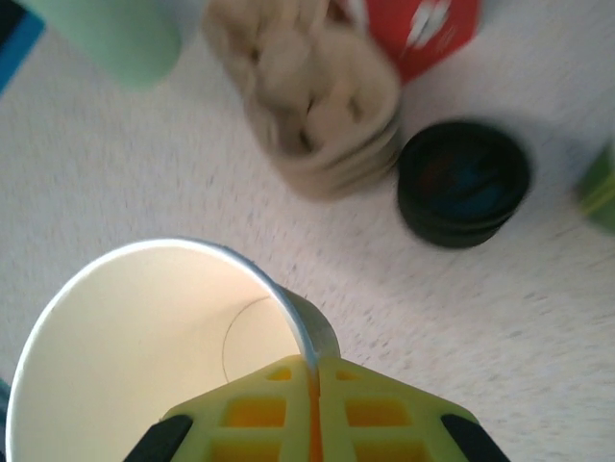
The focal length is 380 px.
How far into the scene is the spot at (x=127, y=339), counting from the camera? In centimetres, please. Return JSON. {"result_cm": 12.8}
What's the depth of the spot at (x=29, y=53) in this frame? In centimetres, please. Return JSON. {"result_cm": 55.3}
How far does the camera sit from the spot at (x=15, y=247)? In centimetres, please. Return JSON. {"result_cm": 45.0}
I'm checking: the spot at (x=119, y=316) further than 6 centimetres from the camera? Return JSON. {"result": true}
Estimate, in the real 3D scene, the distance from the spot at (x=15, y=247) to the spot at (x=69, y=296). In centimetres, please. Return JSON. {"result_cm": 45.1}
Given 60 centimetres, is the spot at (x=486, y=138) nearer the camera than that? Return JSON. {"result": true}
